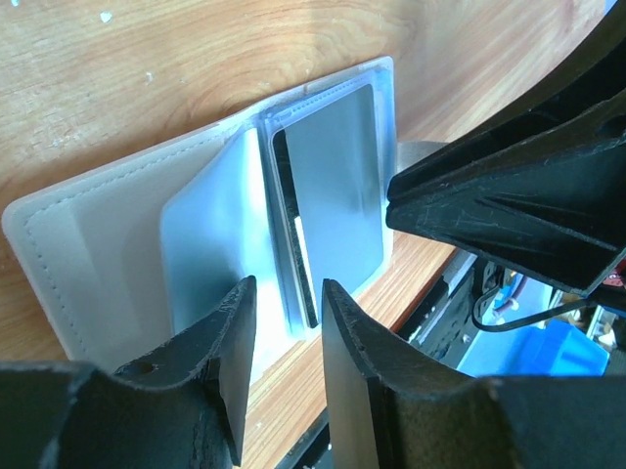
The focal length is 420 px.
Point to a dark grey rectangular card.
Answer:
(334,187)

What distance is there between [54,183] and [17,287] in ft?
0.084

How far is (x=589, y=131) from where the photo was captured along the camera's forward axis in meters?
0.134

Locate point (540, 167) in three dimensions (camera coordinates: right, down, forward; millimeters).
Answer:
(74, -22, 142)

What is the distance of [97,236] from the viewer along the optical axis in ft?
0.335

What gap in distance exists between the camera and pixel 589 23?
468 mm

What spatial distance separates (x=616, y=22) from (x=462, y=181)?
0.073m

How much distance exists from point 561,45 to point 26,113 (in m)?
0.456

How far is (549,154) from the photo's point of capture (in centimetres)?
13.9

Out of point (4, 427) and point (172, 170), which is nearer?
point (4, 427)

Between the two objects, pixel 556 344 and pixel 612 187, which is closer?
pixel 612 187

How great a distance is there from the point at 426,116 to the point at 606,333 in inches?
194.61

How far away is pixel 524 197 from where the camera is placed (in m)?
0.155

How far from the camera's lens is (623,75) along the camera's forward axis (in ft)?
0.488

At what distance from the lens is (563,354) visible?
2.388ft

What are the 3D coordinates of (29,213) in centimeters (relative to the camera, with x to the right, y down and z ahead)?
(-6.2, -0.5, 8.9)

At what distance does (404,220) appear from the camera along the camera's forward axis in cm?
17.0

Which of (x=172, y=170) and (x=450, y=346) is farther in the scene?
(x=450, y=346)
